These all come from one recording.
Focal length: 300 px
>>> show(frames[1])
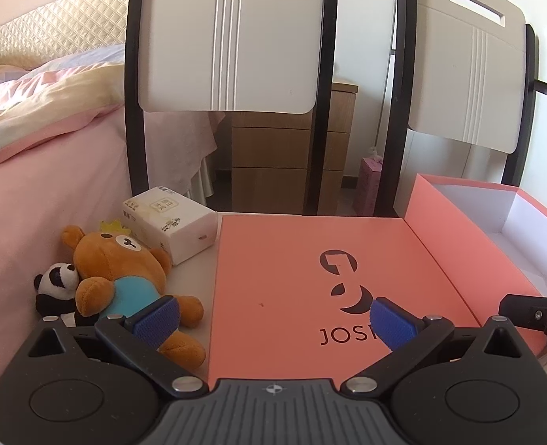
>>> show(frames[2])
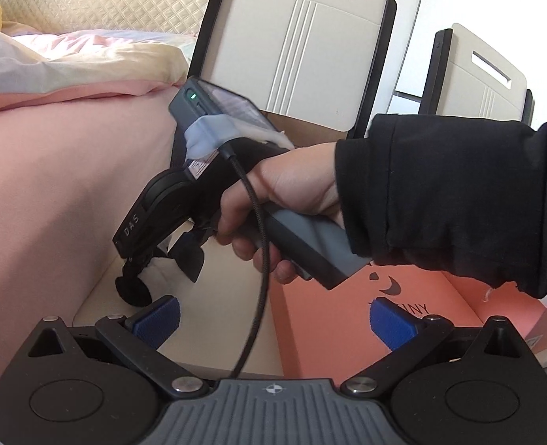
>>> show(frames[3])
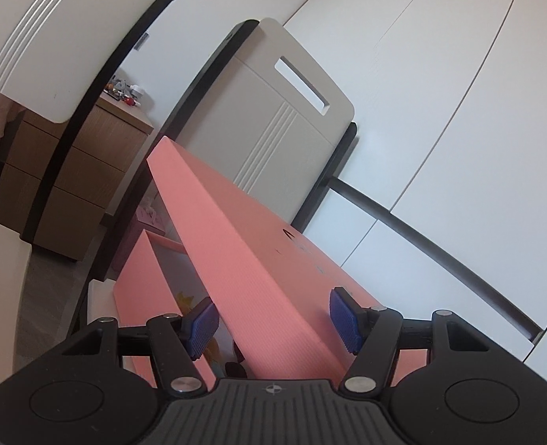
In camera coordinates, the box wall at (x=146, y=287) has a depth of 0.323 metres.
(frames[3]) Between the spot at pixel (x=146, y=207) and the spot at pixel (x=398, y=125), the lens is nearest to the spot at pixel (x=398, y=125).
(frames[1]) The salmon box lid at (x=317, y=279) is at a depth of 0.329 metres.
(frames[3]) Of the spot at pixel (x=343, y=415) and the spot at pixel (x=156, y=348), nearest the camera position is the spot at pixel (x=343, y=415).
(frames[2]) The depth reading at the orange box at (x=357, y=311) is 0.301 metres.
